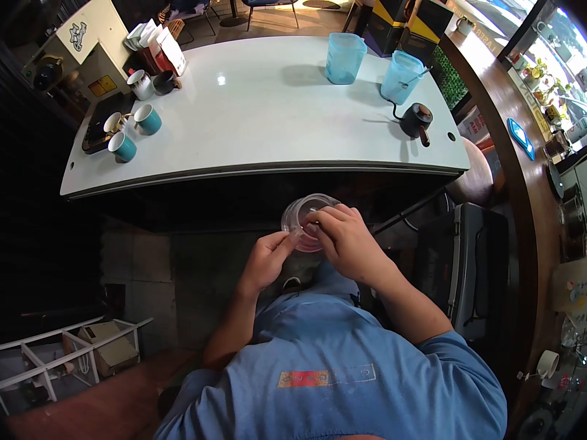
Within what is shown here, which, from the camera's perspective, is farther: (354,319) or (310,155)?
(310,155)

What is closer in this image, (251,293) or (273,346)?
(273,346)

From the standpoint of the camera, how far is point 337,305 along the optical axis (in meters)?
0.39

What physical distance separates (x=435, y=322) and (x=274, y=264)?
28.7 cm

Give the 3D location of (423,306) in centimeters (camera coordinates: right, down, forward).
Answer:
(20.4, 13.3, 29.2)

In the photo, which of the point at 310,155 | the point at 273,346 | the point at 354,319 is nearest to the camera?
the point at 273,346

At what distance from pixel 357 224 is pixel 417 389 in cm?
22.5

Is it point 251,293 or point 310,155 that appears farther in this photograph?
point 310,155

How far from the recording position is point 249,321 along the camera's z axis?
36.8cm

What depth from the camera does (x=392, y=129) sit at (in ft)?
1.89

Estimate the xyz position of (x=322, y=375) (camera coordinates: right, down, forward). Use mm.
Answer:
(32, 166, 198)

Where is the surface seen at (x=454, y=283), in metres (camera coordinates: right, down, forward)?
(0.561, 0.215, 0.617)

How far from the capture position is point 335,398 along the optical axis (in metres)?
0.16

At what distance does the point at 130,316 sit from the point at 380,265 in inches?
66.00

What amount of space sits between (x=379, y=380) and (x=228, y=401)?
16.0 centimetres

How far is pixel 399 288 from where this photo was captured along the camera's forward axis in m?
0.29

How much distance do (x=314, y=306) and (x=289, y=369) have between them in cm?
18.7

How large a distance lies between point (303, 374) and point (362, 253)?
168 mm

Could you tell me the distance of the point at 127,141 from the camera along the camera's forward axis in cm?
51.0

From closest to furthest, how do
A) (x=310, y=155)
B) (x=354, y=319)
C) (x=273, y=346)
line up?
(x=273, y=346) < (x=354, y=319) < (x=310, y=155)

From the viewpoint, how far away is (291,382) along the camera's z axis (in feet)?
0.63

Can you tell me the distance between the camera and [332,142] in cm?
55.7

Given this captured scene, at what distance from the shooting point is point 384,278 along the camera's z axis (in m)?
0.29
